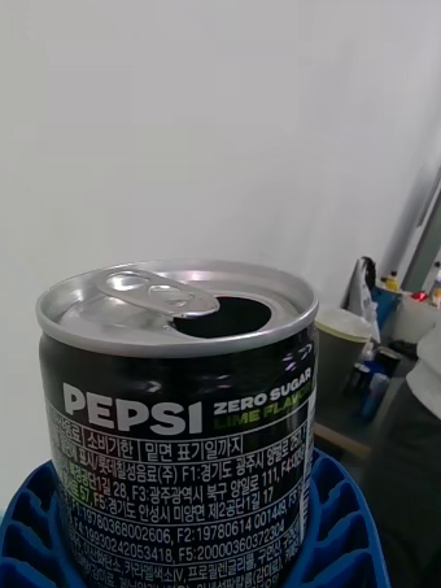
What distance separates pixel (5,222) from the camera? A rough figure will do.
Approximately 16 in.

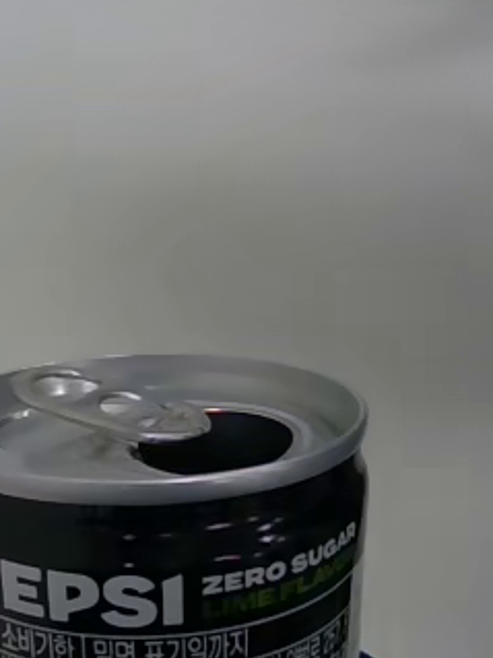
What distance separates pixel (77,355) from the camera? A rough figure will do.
Approximately 12 in.

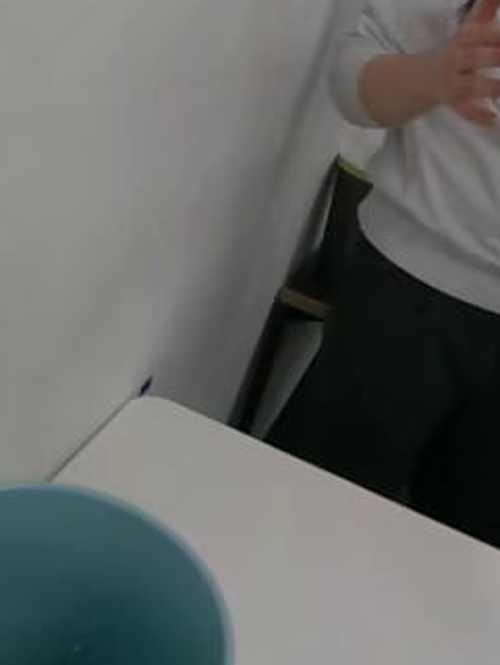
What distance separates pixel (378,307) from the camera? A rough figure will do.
Approximately 42 in.

